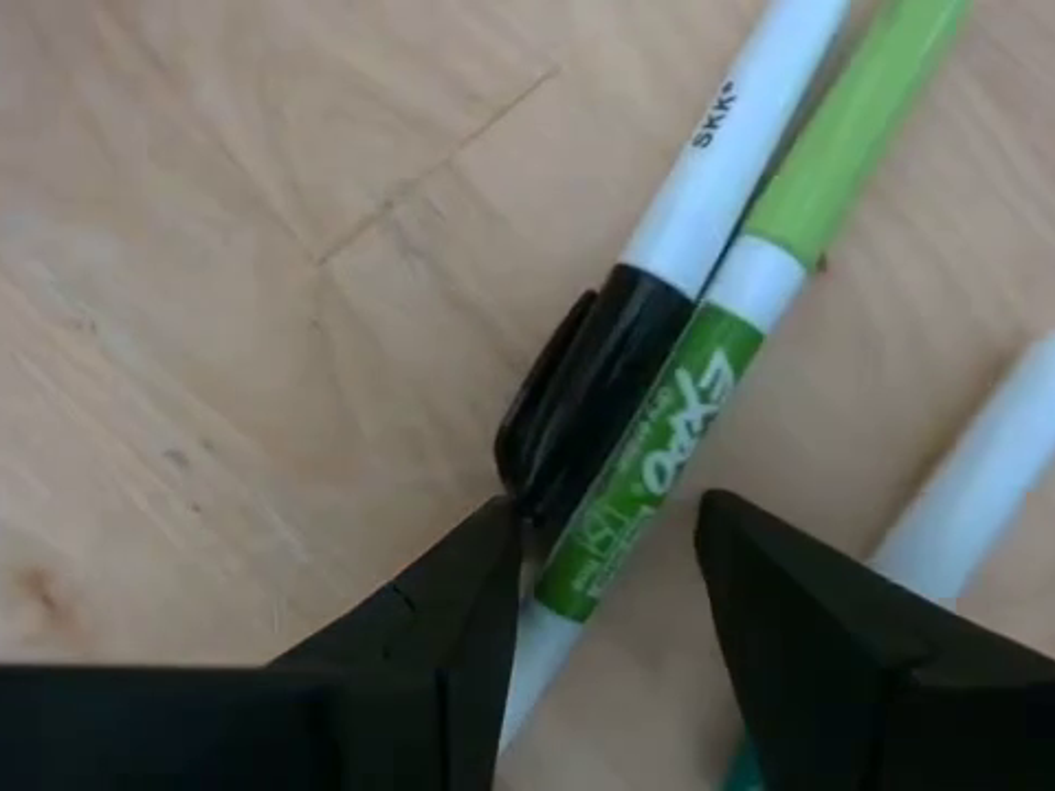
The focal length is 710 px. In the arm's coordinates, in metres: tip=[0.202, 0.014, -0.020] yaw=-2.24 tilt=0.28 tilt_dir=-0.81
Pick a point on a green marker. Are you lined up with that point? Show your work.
Green marker: at (706, 414)
Going straight down, the gripper lands at: (607, 520)
Error right in the image ~ 0.011 m
Error up in the image ~ 0.019 m
Image right, in the arm's axes = (cos(yaw), sin(yaw)) = (cos(-2.24), sin(-2.24)) = (-0.620, -0.784)
Image up, in the arm's axes = (-sin(yaw), cos(yaw)) = (0.784, -0.620)
Move = error right * image right + error up * image up = 0.011 * (-0.620, -0.784) + 0.019 * (0.784, -0.620) = (0.008, -0.020) m
Goal = tip + move = (0.202, 0.014) + (0.008, -0.020) = (0.210, -0.006) m
Length of the move = sqrt(0.008**2 + (-0.020)**2) = 0.022 m
Lined up (within 0.02 m)? 0.022 >= 0.02, so no
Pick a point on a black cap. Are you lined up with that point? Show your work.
Black cap: at (601, 385)
Going straight down, the gripper lands at: (607, 520)
Error right in the image ~ -0.003 m
Error up in the image ~ 0.022 m
Image right, in the arm's axes = (cos(yaw), sin(yaw)) = (cos(-2.24), sin(-2.24)) = (-0.620, -0.784)
Image up, in the arm's axes = (-sin(yaw), cos(yaw)) = (0.784, -0.620)
Move = error right * image right + error up * image up = -0.003 * (-0.620, -0.784) + 0.022 * (0.784, -0.620) = (0.019, -0.011) m
Goal = tip + move = (0.202, 0.014) + (0.019, -0.011) = (0.221, 0.003) m
Length of the move = sqrt(0.019**2 + (-0.011)**2) = 0.022 m
Lined up (within 0.02 m)? 0.022 >= 0.02, so no
